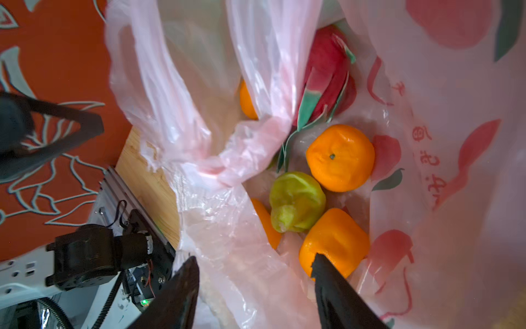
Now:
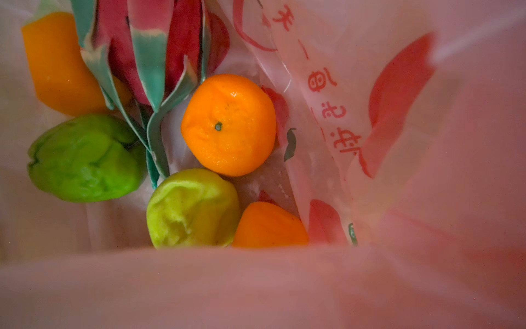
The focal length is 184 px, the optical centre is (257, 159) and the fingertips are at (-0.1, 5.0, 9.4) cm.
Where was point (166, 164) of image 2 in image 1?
[288, 158]
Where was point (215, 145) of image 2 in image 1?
[326, 167]
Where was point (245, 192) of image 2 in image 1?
[333, 201]
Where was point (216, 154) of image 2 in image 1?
[325, 172]
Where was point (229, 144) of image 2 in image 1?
[336, 169]
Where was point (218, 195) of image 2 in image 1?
[315, 195]
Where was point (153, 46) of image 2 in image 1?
[312, 99]
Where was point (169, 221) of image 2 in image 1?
[284, 193]
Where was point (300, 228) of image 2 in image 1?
[365, 239]
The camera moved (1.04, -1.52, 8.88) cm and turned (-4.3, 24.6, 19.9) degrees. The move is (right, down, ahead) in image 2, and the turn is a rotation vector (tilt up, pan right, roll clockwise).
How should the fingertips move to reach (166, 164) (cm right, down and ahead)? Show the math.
In image 1: (288, 158)
Lens distortion: small
With the camera's turn undone = (288, 158) rotated by (4.3, -24.6, -19.9) degrees = (204, 147)
Parallax in x = 204 − 166 = 38 px
Pixels from centre = 204 − 257 = -53 px
Depth = (focal length × move right − pixels from centre × move ahead) ÷ parallax = (184 × 1.04 − (-53) × 8.88) ÷ 38 = (191.36 − (-470.64)) ÷ 38 = 662 ÷ 38 = 17.4 cm
Right of the camera = (x − centre x) × depth ÷ focal length = (166 − 257) × 17.4 ÷ 184 = -8.6 cm
Down from the camera = (y − centre y) × depth ÷ focal length = (164 − 159) × 17.4 ÷ 184 = 0.5 cm
Offset = (right, down, depth) − fingertips = (-8.6, 0.5, 17.4) − (-0.1, 5.0, 9.4) = (-8.5, -4.5, 8.0) cm
Between the fingers? no
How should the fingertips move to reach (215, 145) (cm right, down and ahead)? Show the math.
In image 1: (326, 167)
Lens distortion: small
With the camera's turn undone = (326, 167) rotated by (4.3, -24.6, -19.9) degrees = (242, 144)
Parallax in x = 242 − 215 = 27 px
Pixels from centre = 242 − 257 = -15 px
Depth = (focal length × move right − pixels from centre × move ahead) ÷ parallax = (184 × 1.04 − (-15) × 8.88) ÷ 27 = (191.36 − (-133.2)) ÷ 27 = 324.56 ÷ 27 = 12.0 cm
Right of the camera = (x − centre x) × depth ÷ focal length = (215 − 257) × 12.0 ÷ 184 = -2.7 cm
Down from the camera = (y − centre y) × depth ÷ focal length = (145 − 159) × 12.0 ÷ 184 = -0.9 cm
Offset = (right, down, depth) − fingertips = (-2.7, -0.9, 12.0) − (-0.1, 5.0, 9.4) = (-2.6, -5.9, 2.6) cm
Between the fingers? no
